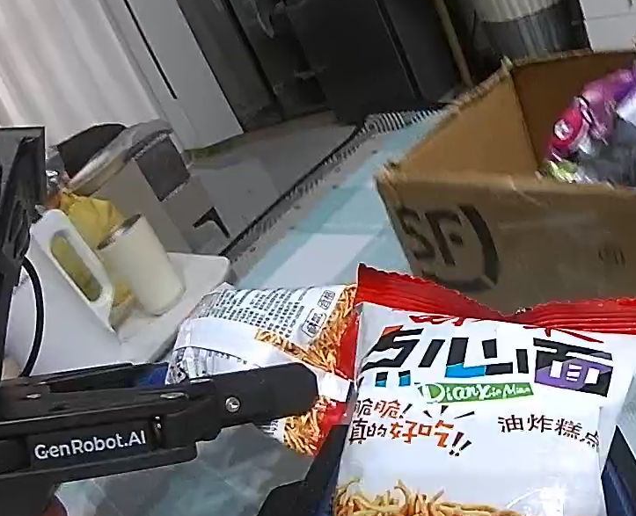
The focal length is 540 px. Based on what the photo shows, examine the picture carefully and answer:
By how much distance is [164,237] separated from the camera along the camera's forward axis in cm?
150.6

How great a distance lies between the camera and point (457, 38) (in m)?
2.139

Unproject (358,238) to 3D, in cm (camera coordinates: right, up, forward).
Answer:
(3.2, 1.5, 43.7)

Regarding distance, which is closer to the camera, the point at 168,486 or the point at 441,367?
the point at 441,367

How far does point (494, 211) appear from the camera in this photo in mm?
201

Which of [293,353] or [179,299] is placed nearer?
[293,353]

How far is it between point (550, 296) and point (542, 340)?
0.119 m

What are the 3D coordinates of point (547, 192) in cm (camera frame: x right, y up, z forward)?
(7.9, 2.4, 17.6)

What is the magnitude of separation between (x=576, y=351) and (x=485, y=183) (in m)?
0.111

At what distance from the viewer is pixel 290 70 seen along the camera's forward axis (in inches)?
113.05

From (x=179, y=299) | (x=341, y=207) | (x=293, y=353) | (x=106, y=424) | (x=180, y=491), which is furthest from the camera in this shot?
(x=179, y=299)

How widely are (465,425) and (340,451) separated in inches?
1.05

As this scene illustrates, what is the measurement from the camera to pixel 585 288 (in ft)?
0.622

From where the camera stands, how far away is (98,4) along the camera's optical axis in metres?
3.310

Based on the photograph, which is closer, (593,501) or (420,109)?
(593,501)

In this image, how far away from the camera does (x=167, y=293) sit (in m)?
0.831

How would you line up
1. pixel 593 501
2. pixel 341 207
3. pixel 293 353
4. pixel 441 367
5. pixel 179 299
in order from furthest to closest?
1. pixel 179 299
2. pixel 341 207
3. pixel 293 353
4. pixel 441 367
5. pixel 593 501

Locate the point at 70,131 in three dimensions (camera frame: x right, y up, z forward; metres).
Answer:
(-1.739, 0.865, 3.382)

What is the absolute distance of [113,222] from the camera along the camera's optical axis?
996mm

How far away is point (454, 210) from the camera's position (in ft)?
0.715

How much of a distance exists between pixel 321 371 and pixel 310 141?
2.658m

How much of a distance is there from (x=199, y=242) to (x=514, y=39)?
140.7cm

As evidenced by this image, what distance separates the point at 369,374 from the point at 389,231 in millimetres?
318
